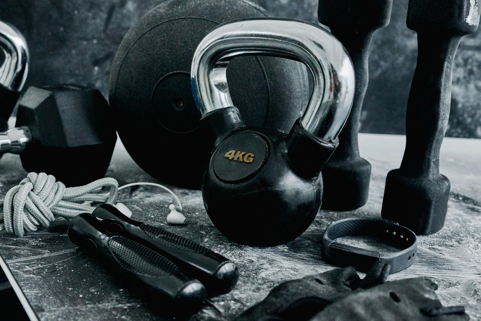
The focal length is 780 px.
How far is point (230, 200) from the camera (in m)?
0.656
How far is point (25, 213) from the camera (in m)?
0.691
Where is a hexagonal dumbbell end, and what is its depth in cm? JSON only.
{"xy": [67, 133], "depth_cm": 80.8}
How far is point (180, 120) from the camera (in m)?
0.787
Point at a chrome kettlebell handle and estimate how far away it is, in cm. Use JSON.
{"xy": [284, 46], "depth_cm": 64.8}
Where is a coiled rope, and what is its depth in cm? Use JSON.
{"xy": [21, 209], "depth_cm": 68.3}
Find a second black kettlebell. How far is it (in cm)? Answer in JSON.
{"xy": [268, 157], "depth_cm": 64.8}
